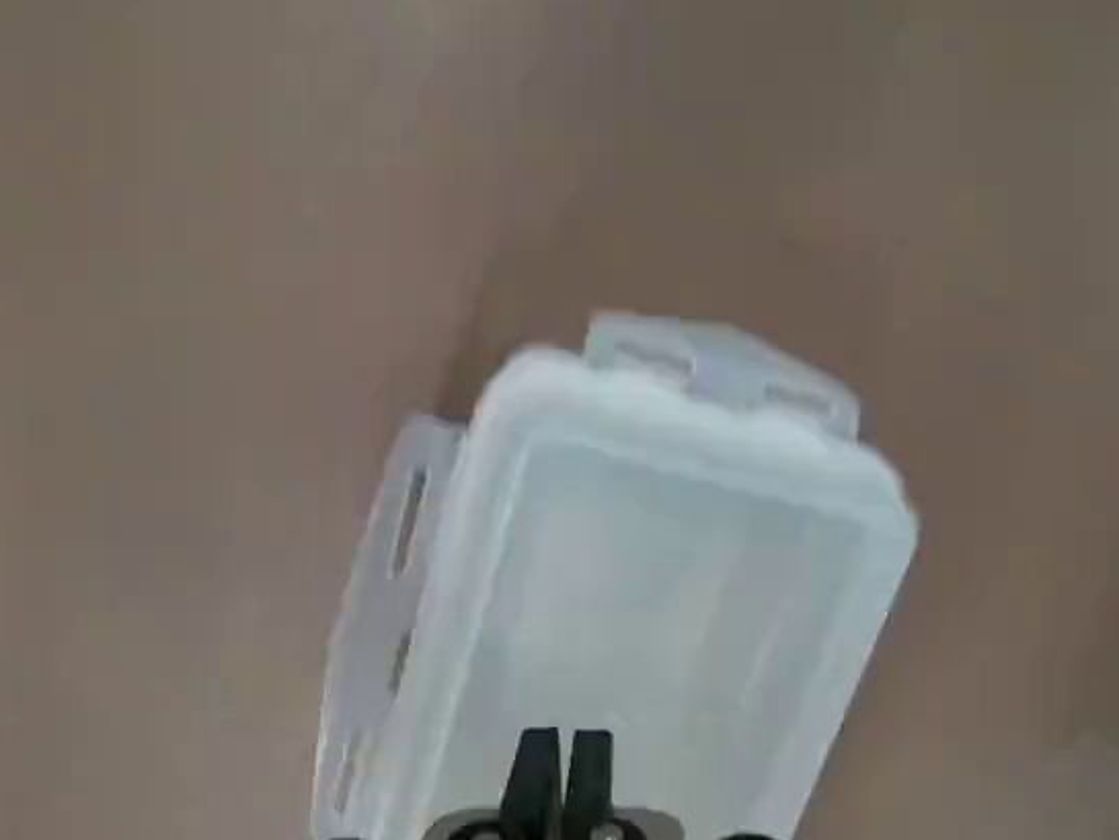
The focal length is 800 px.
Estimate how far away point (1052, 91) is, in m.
0.348
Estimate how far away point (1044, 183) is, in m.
0.360
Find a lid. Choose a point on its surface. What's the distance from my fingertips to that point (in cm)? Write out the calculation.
Where the fingertips would meet: pixel (573, 762), depth ≈ 15.6 cm
Lid: pixel (662, 551), depth ≈ 38.6 cm
Ahead = object depth - fingertip depth = 38.6 - 15.6 = 23.0 cm
Right of the fingertips ≈ 3.1 cm
Down from the fingertips ≈ -2.2 cm
Total distance = sqrt(ahead^2 + right^2 + down^2) = sqrt(23.0^2 + 3.1^2 + (-2.2)^2) = 23.3 cm
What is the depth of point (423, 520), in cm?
36.7
